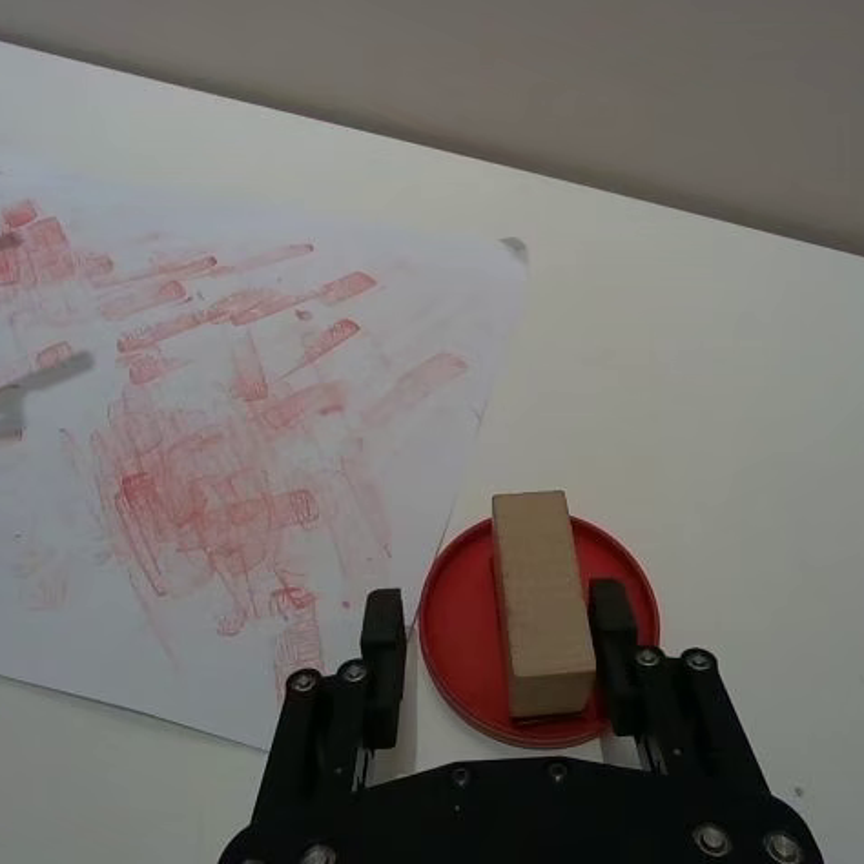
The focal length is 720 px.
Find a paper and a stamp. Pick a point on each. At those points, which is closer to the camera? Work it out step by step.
Paper: at (170, 409), depth ~ 24.6 cm
Stamp: at (540, 600), depth ~ 16.5 cm
Comparison: 16.5 < 24.6
Closer: stamp
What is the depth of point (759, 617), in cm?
20.5
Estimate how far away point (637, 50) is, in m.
0.276
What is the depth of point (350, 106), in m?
0.350
